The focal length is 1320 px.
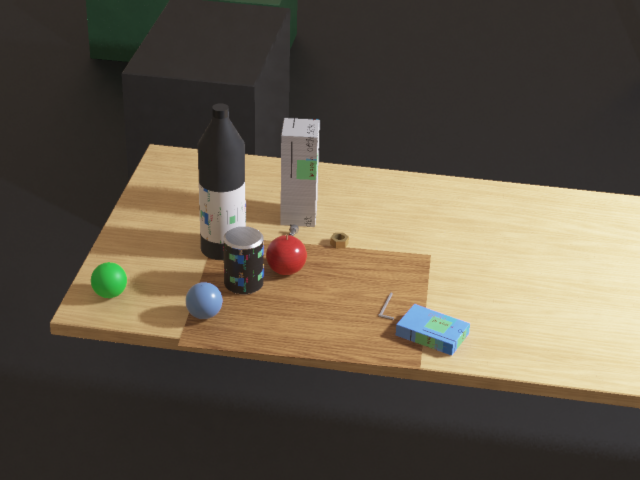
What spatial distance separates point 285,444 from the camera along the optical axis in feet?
11.35

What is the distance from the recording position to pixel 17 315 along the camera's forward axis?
3.89 m

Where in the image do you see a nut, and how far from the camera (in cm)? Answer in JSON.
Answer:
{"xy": [339, 240], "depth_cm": 258.5}

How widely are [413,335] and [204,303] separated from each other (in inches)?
14.84

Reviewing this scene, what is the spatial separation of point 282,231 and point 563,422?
50.49 inches

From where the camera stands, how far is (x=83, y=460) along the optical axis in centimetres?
338.9

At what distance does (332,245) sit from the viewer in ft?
8.52

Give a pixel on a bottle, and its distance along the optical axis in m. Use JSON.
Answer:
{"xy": [220, 182], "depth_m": 2.449}

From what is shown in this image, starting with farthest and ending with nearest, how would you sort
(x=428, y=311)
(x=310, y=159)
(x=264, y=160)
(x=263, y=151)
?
(x=263, y=151) > (x=264, y=160) > (x=310, y=159) > (x=428, y=311)

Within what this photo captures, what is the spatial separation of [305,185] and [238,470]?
105.7cm

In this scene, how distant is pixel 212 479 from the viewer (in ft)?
10.97

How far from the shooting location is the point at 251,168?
9.323 ft

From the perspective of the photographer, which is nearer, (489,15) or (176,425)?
(176,425)

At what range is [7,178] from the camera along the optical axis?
14.883ft

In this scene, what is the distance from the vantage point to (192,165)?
9.337ft

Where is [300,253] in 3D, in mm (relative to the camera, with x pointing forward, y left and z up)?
(2478, 37, -25)

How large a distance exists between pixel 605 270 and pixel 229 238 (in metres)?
0.74

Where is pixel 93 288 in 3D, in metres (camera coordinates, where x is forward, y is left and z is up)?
(2.413, 0.416, -0.089)

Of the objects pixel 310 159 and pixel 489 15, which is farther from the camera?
pixel 489 15
